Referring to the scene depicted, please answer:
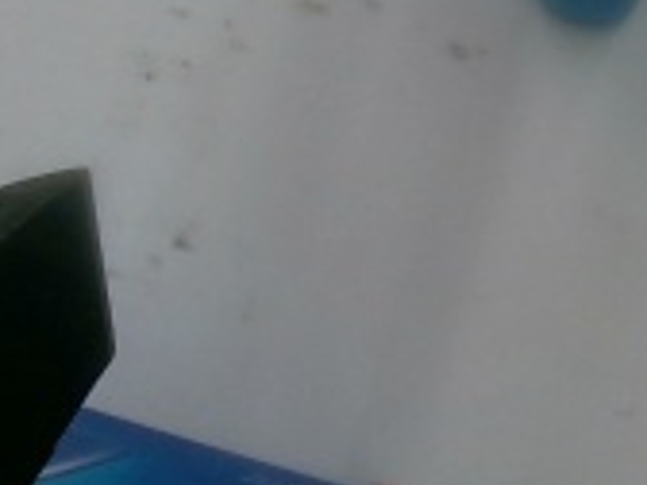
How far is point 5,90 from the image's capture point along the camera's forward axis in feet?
1.273

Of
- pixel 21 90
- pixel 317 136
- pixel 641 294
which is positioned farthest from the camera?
pixel 21 90

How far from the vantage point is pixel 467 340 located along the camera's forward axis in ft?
1.130

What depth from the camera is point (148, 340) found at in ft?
1.206

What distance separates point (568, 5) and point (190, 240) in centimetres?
18.8

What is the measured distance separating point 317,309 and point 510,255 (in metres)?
0.084

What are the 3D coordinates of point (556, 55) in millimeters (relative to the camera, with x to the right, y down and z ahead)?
(101, -80, 346)

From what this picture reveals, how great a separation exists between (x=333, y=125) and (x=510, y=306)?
0.354 ft

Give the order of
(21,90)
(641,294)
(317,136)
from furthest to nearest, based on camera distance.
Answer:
(21,90)
(317,136)
(641,294)

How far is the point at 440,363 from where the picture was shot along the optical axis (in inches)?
13.61

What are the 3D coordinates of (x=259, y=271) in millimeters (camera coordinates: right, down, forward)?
(-26, 12, 362)

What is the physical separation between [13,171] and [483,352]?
22.1cm

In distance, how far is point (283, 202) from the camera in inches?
14.25

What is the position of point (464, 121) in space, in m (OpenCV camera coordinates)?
(0.061, -0.052, 0.351)

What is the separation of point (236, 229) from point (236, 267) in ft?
0.054

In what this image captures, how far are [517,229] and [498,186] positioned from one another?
0.064 ft

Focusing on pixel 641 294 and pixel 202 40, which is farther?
pixel 202 40

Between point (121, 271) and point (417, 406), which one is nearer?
point (417, 406)

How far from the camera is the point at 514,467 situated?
33.8 cm

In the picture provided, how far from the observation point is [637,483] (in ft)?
1.080

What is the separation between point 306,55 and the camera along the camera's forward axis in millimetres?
365

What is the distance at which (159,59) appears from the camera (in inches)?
14.83
